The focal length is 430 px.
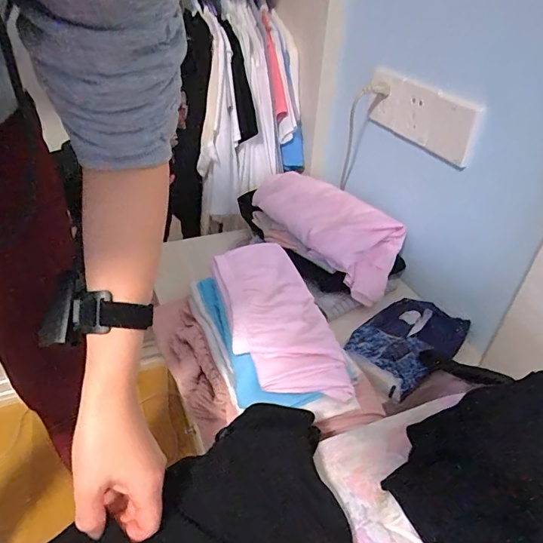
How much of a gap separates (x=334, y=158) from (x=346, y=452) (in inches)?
23.53

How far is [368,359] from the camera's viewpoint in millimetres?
616

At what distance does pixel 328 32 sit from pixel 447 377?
2.106 feet

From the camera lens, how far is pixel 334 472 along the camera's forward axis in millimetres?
417

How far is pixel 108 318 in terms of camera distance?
35.3 cm

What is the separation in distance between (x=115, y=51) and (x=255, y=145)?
71.3 centimetres

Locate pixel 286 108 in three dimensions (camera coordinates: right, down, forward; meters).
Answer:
(0.031, -0.345, 0.903)

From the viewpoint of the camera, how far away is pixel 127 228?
0.363 metres

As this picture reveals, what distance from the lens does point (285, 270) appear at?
2.181 ft

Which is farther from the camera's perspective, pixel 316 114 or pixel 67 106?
pixel 316 114

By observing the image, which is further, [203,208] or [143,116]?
[203,208]

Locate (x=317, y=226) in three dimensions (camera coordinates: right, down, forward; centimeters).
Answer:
(8.1, -7.9, 75.5)

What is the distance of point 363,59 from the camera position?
74.1cm

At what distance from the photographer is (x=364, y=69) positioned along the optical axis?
2.439ft

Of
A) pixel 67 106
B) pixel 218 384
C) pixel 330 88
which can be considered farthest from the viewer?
pixel 330 88

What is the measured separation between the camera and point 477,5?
0.535 metres

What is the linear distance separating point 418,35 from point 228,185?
1.588 ft

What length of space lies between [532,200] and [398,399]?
0.302 meters

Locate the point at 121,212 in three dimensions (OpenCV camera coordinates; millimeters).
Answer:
(-127, -50, 363)

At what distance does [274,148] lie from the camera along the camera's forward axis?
96.0cm

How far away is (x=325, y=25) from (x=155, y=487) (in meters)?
0.808

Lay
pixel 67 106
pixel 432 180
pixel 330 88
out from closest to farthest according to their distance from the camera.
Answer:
pixel 67 106, pixel 432 180, pixel 330 88

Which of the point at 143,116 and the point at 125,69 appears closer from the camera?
the point at 125,69
